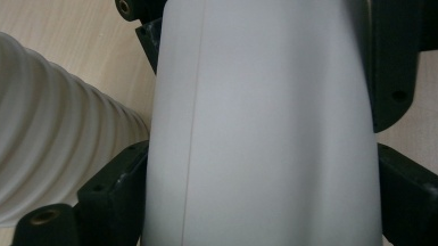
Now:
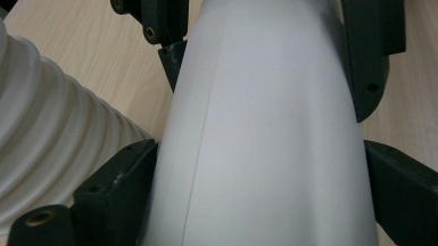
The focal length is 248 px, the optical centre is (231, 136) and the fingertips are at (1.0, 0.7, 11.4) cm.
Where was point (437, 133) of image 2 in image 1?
out of view
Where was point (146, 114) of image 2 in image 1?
[122, 81]
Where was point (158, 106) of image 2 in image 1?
[136, 72]
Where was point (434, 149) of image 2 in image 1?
out of view
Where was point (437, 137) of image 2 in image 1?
out of view
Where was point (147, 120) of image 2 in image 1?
[124, 88]
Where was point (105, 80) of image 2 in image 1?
[75, 38]
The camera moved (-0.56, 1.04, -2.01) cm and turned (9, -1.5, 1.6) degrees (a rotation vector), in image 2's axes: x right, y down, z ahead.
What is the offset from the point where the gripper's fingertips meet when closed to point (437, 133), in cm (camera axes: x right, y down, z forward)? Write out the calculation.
Same point in image 1: out of view, so can't triangulate
Estimated depth: about 15.2 cm
Right of the camera: about 12.8 cm
Down from the camera: about -0.2 cm
From the fingertips = (right, down, depth) - fingertips = (12.8, -0.2, 15.2) - (1.0, 0.7, 11.4) = (11.8, -0.9, 3.8) cm
Between the fingers? no
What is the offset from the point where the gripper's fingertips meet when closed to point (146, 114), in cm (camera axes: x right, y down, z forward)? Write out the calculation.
Same point in image 1: (122, 81)
Lens distortion: small
Corrected for the turn = (122, 81) rotated by (-9, 1.5, -1.6) degrees = (131, 124)
Parallax in x = 131 - 146 = -15 px
Pixels from centre = 131 - 231 = -100 px
Depth = (focal length * move right - pixels from centre * move ahead) / parallax = (248 * (-0.56) - (-100) * (-2.01)) / (-15) = (-138.88 - 201) / (-15) = -339.88 / (-15) = 22.7 cm
Right of the camera = (x - centre x) * depth / focal length = (146 - 231) * 22.7 / 248 = -7.8 cm
Down from the camera = (y - centre y) * depth / focal length = (114 - 136) * 22.7 / 248 = -2.0 cm
From the fingertips = (right, down, depth) - fingertips = (-7.8, -2.0, 22.7) - (1.0, 0.7, 11.4) = (-8.8, -2.7, 11.3) cm
Between the fingers? no
